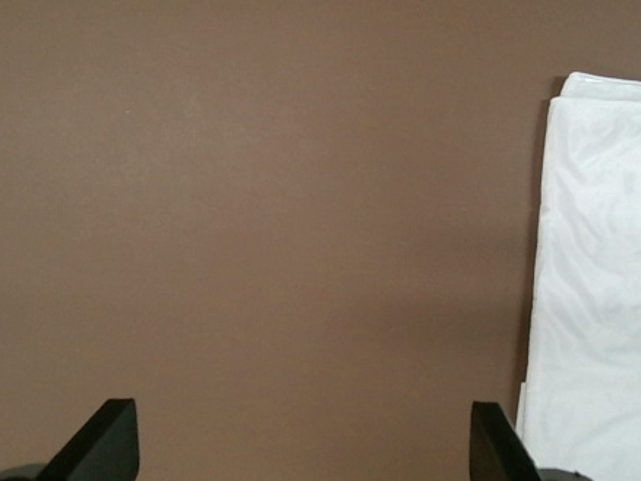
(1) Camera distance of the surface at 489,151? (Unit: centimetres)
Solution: Roughly 59.2 centimetres.
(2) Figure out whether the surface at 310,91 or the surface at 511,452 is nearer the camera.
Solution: The surface at 511,452.
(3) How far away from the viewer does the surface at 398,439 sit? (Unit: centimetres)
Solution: Roughly 62.1 centimetres.
